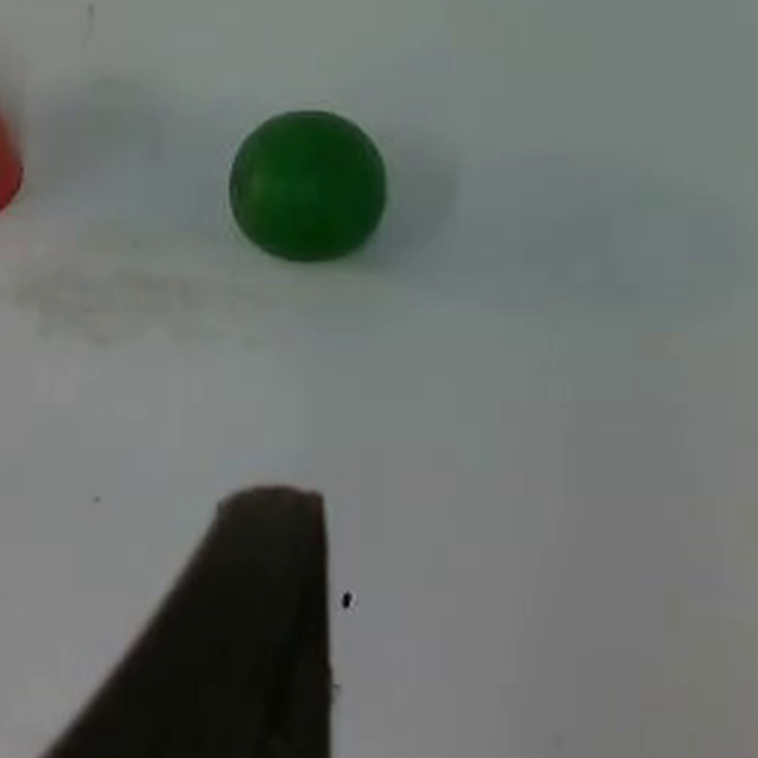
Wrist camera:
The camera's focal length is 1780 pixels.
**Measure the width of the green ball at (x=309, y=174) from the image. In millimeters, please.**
roughly 44 millimeters

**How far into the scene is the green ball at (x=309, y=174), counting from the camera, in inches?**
roughly 19.4 inches

